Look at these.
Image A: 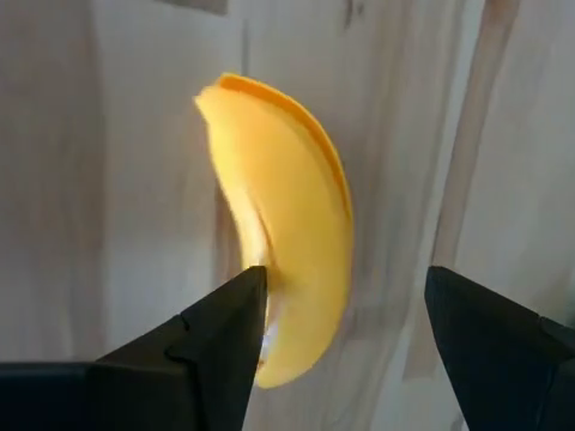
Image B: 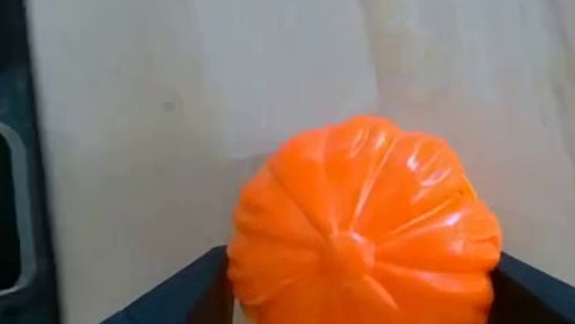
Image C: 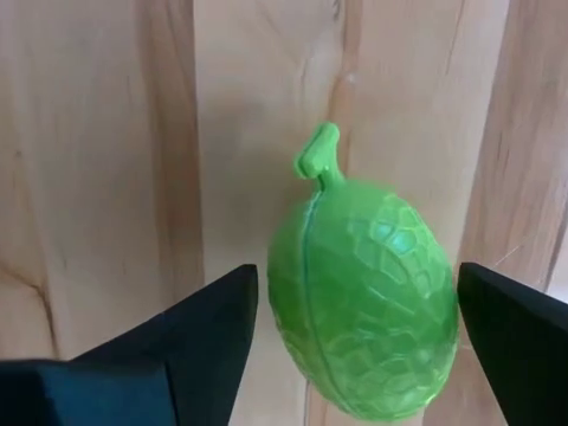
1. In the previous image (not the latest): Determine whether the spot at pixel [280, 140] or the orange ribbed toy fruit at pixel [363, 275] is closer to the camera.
The orange ribbed toy fruit at pixel [363, 275].
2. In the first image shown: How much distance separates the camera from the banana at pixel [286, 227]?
11.1 centimeters.
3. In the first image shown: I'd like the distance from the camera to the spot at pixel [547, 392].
5.7 centimeters.
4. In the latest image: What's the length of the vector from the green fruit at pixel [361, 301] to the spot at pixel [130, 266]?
7.3 centimeters.
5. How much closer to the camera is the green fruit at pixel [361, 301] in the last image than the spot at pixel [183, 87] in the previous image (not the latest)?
5.0 centimeters.
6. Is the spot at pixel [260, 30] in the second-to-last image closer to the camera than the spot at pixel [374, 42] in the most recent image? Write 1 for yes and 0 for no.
0
